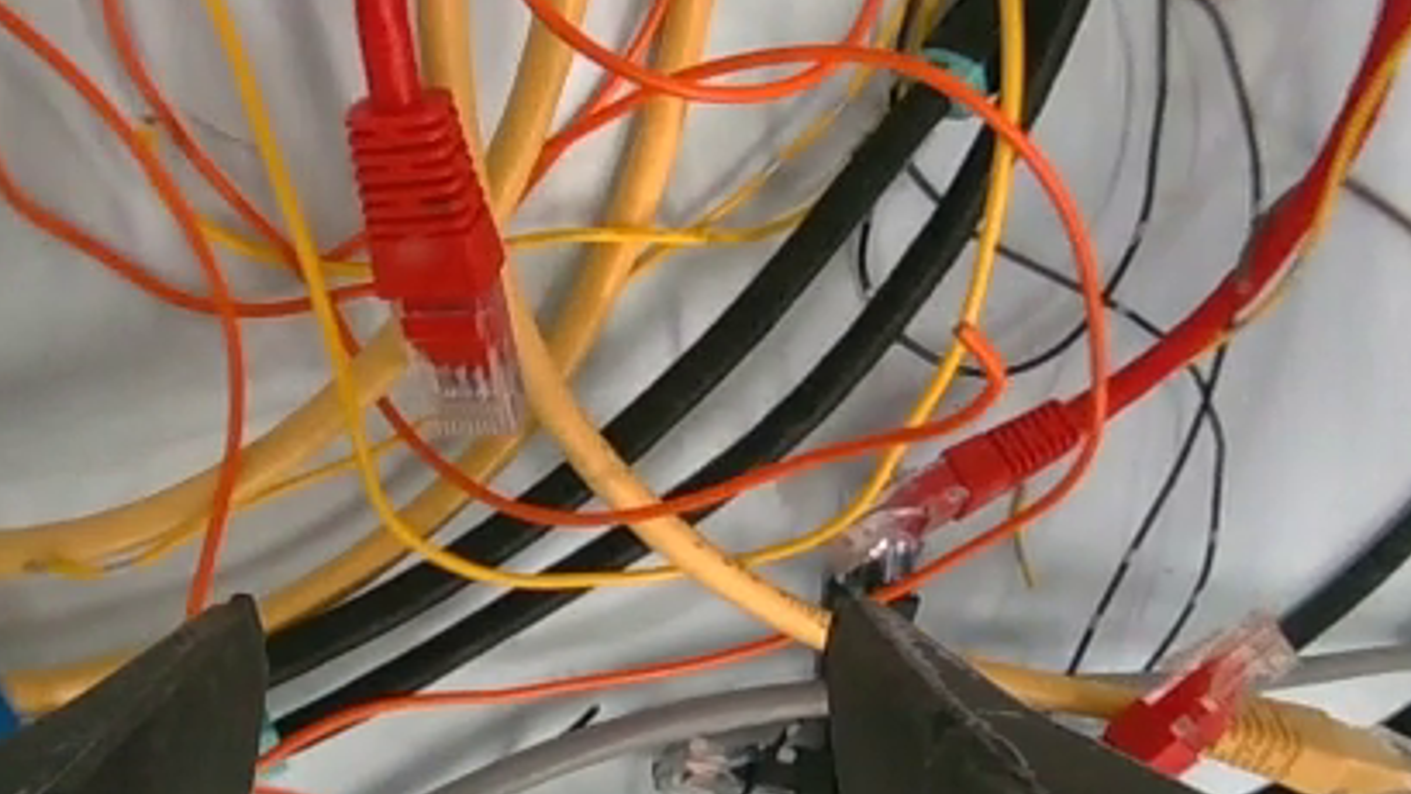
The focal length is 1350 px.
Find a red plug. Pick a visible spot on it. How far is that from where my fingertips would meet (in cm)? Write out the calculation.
Where the fingertips would meet: at (540, 633), depth: about 14.9 cm
Red plug: at (426, 212), depth: about 14.6 cm
Ahead = object depth - fingertip depth = 14.6 - 14.9 = -0.3 cm
Right of the fingertips: about -1.2 cm
Down from the fingertips: about -4.6 cm
Distance = sqrt(ahead^2 + right^2 + down^2) = sqrt((-0.3)^2 + (-1.2)^2 + (-4.6)^2) = 4.8 cm
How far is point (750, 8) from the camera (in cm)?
18.9
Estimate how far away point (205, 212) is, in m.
0.170
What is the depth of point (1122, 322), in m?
0.236
